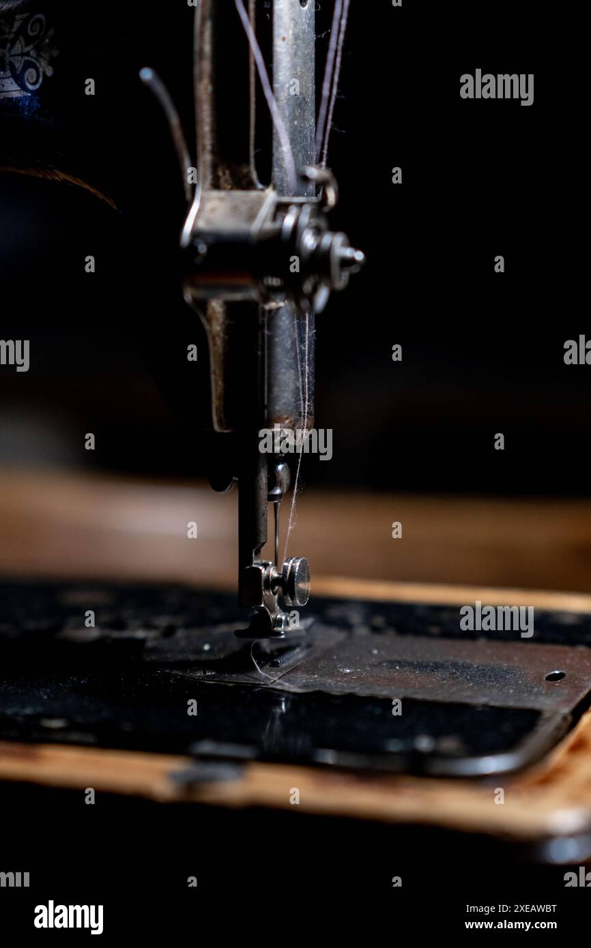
Q1. The sewing machine needle @ x=276, y=531 — depth? Use a full sentence.
A1. The z-distance from the camera to the sewing machine needle @ x=276, y=531 is 49.1 cm.

Q2. Estimate how far the presser foot @ x=269, y=595 lies from the sewing machine needle @ x=276, y=531 in the physical scene. Use a full sentence.
A2. The 3D distance between the sewing machine needle @ x=276, y=531 and the presser foot @ x=269, y=595 comes to 2.3 cm.

